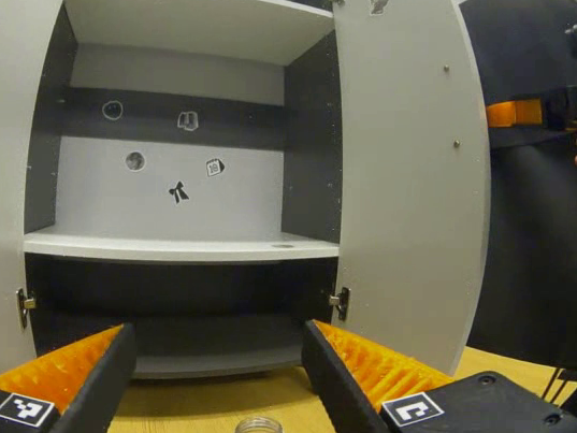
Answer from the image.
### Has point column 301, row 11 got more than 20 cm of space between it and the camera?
yes

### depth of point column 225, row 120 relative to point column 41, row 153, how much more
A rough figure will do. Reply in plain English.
Relative to point column 41, row 153, point column 225, row 120 is further back by 26 cm.

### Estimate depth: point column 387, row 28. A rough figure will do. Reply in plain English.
The distance between the camera and point column 387, row 28 comes out to 41 cm.

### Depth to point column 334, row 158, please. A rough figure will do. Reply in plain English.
The depth of point column 334, row 158 is 56 cm.

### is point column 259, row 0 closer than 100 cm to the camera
yes

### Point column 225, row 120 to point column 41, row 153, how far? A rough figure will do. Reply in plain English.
The distance of point column 225, row 120 from point column 41, row 153 is about 37 cm.

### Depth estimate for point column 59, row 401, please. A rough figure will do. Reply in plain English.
The distance from the camera to point column 59, row 401 is 8 cm.

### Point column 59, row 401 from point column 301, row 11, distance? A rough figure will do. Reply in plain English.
The direct distance between point column 59, row 401 and point column 301, row 11 works out to 61 cm.

